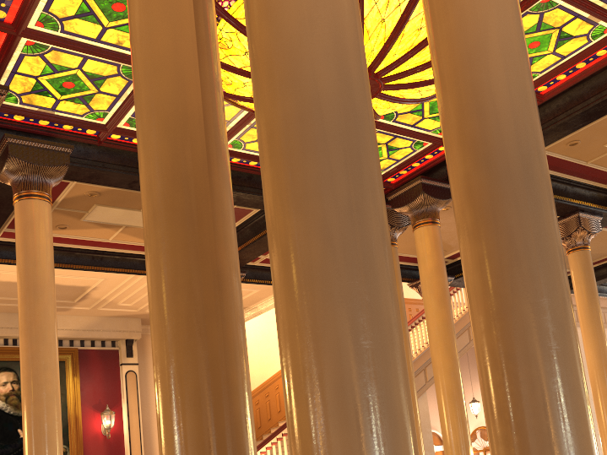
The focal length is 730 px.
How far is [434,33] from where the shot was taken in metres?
2.88

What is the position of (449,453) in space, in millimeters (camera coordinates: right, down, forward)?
(1834, 2750, 8648)

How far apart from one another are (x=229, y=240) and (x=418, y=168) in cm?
752

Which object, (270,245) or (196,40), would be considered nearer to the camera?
(270,245)

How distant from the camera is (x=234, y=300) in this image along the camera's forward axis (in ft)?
8.84

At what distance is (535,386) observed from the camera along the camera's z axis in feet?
7.56

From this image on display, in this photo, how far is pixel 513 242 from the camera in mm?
2471

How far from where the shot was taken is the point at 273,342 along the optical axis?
18709 mm

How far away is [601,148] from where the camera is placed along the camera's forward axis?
33.4ft

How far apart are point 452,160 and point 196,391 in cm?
122

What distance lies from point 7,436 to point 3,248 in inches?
202

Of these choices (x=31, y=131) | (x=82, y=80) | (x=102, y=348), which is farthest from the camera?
(x=102, y=348)

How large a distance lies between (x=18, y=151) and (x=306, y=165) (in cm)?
612

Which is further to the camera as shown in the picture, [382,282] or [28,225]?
[28,225]

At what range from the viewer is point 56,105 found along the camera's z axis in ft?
25.0

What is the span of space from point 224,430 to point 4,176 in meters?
5.94

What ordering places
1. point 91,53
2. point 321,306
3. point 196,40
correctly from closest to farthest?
point 321,306
point 196,40
point 91,53

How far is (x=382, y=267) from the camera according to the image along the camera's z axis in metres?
2.00

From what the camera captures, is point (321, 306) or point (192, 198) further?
point (192, 198)

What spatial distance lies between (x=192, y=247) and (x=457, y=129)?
1.03m

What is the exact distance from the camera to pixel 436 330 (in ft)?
30.0

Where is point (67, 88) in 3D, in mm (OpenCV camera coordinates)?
(-2248, -1289, 7358)

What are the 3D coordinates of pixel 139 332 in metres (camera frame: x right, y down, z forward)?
(-3.56, 2.29, 16.03)
